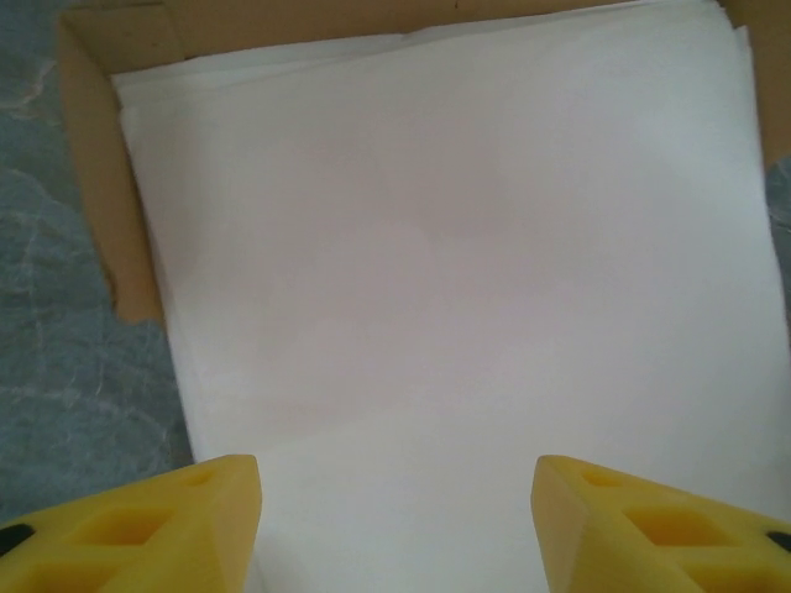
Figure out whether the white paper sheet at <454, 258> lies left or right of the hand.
right
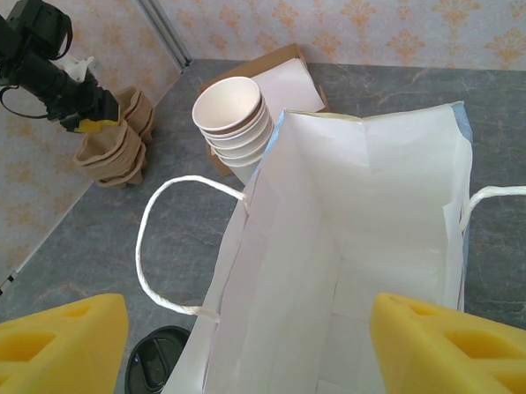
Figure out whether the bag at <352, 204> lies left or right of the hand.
right
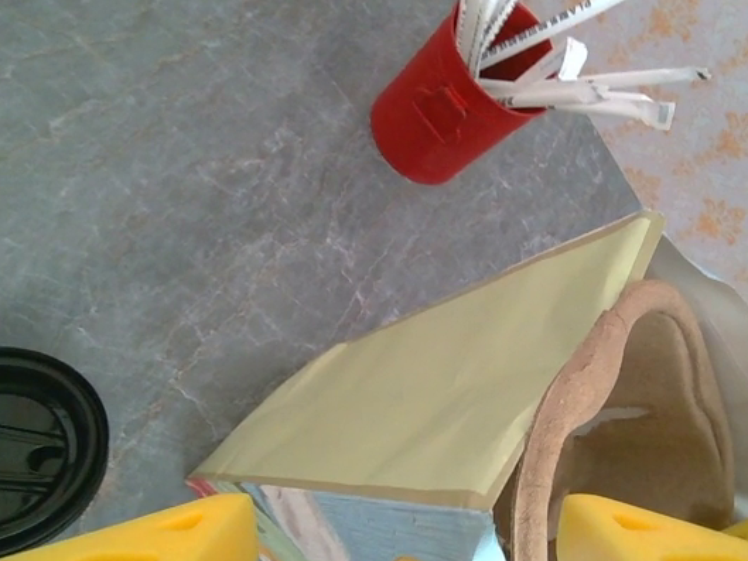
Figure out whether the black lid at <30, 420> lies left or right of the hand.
left
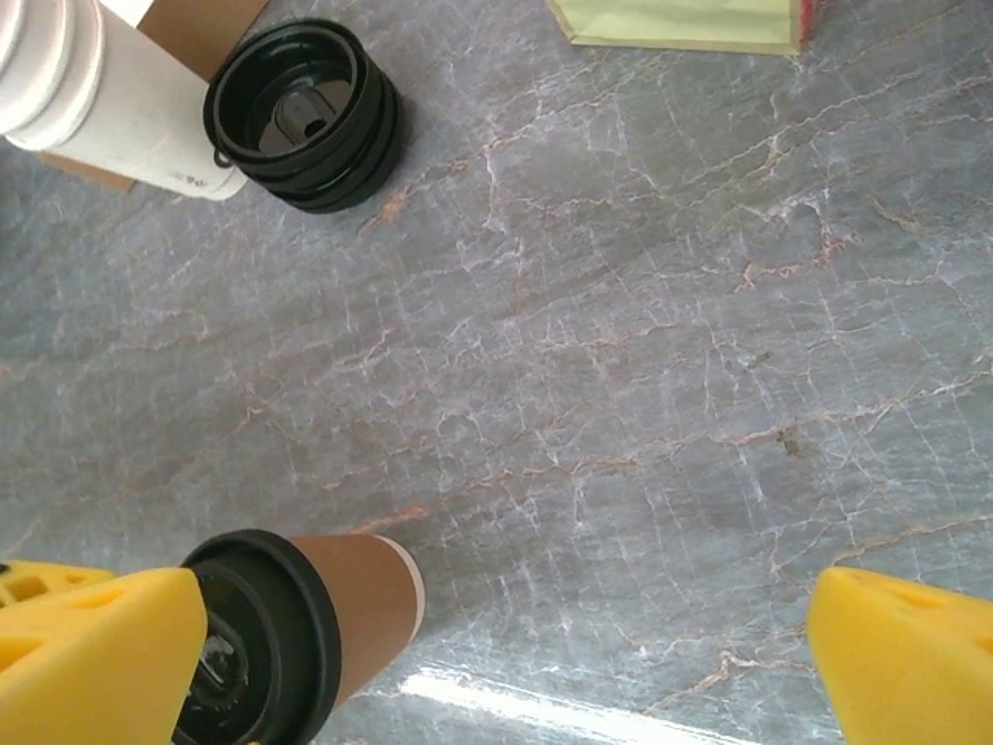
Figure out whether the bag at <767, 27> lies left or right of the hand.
right
